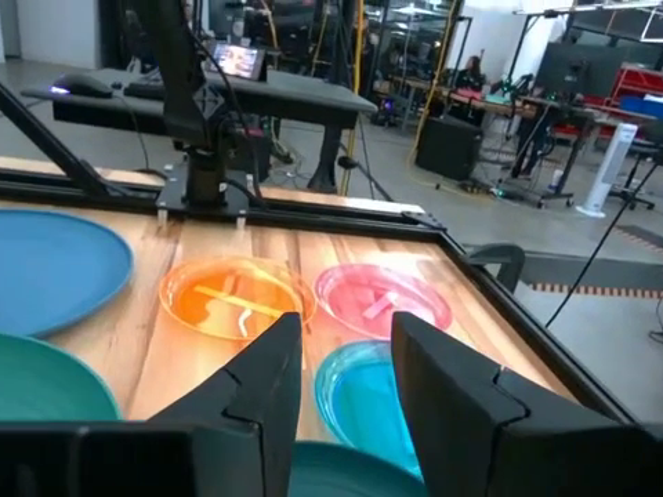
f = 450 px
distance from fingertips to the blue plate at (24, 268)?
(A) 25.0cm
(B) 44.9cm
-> B
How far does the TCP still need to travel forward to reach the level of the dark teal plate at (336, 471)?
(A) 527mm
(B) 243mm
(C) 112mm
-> C
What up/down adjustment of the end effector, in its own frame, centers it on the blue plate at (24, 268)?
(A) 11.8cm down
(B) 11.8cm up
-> A
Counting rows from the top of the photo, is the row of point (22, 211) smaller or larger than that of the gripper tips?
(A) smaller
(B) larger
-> A
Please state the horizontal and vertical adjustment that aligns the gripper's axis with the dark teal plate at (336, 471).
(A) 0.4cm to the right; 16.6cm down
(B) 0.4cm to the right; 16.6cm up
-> A
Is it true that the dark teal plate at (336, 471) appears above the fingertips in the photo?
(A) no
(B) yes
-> A
